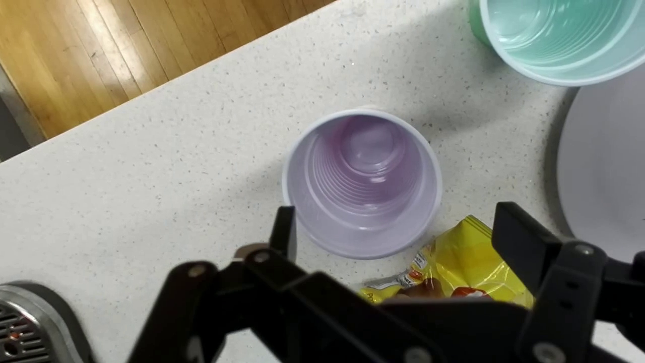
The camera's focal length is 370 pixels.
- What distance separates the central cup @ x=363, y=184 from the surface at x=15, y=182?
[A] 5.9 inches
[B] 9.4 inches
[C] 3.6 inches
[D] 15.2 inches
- [D]
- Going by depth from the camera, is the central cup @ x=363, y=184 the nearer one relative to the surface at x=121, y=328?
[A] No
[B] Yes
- [B]
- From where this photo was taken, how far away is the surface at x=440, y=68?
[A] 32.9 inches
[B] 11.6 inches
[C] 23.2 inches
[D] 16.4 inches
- [B]
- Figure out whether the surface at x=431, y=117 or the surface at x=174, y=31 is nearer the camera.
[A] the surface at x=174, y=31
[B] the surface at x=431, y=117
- [B]
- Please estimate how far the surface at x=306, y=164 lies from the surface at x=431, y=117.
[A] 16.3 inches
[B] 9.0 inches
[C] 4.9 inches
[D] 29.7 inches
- [C]
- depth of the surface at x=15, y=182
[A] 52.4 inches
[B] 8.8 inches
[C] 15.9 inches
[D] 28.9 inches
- [C]
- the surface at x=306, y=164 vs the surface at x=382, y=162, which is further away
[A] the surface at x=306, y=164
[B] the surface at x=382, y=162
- [B]
